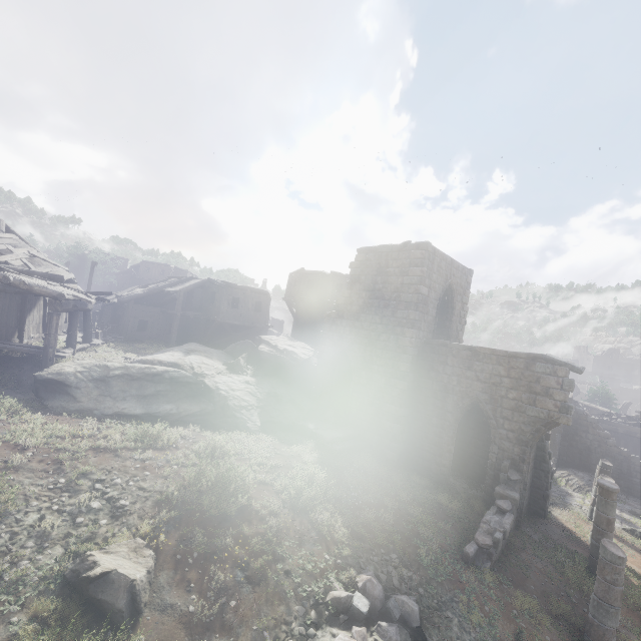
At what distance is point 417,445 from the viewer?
50.5 ft

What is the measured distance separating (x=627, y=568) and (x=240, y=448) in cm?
1535

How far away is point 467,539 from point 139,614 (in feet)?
31.2

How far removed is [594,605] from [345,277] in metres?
26.7

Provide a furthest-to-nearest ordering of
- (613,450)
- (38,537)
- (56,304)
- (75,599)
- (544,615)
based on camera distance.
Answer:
(613,450)
(56,304)
(544,615)
(38,537)
(75,599)

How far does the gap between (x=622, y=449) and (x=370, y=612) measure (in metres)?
25.0

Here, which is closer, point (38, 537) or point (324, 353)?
point (38, 537)

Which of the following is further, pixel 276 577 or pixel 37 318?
pixel 37 318

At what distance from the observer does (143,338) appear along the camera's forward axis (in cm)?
2528

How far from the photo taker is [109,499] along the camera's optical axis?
7906 mm

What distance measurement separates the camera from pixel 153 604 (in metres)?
6.11

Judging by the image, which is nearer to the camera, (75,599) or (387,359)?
(75,599)

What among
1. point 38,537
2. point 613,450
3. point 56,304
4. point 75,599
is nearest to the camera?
point 75,599

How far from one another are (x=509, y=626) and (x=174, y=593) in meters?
7.91

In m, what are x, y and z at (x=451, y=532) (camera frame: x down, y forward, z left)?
(6.92, 10.47, -4.27)

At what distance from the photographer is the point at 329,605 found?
690 cm

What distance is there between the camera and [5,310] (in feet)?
45.4

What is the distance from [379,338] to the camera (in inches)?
642

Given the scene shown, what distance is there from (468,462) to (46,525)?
17.0m

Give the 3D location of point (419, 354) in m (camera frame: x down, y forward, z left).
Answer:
(1.63, 15.60, -4.80)

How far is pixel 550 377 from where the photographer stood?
1205 cm

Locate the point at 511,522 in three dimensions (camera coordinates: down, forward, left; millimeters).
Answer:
(6823, 10836, -6451)

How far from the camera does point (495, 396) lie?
13312 mm
